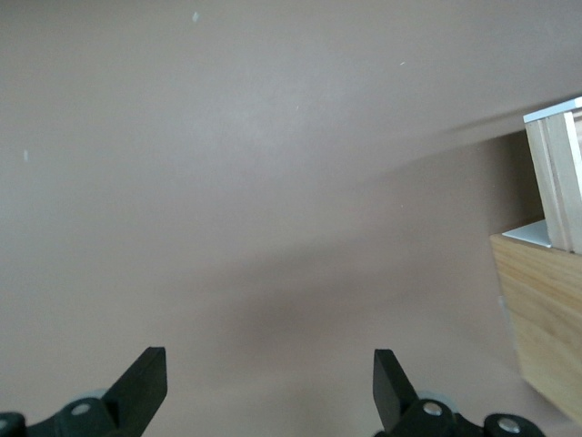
(1) Now determine: the spot at column 455, row 384 or the spot at column 289, row 41, which is farther from the camera?
Solution: The spot at column 455, row 384
(2) Judge whether the spot at column 136, row 27 lies more than 100 cm away from the camera.
Solution: No
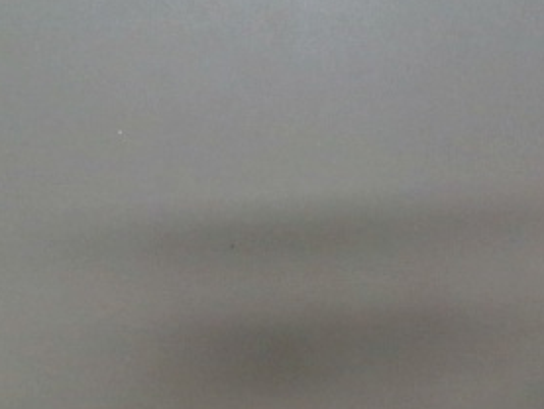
(3) Judge whether the spot at column 116, row 89 lies more than 26 cm away from the camera.
Solution: Yes
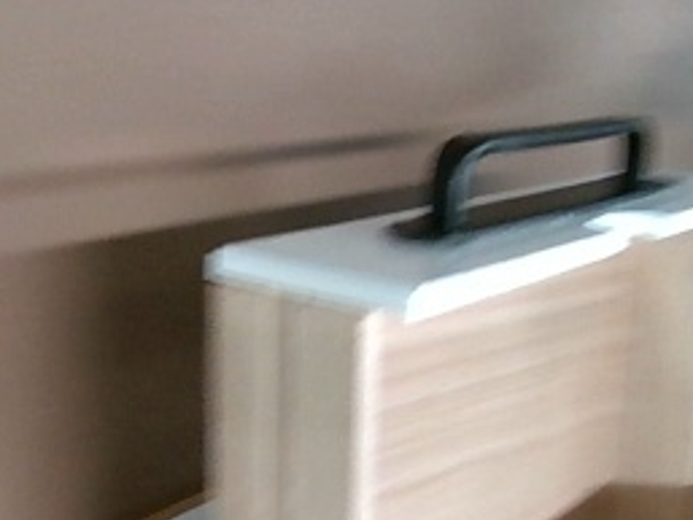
(4) Judge whether the spot at column 670, row 397 lies more than 32 cm away from the camera.
Solution: Yes
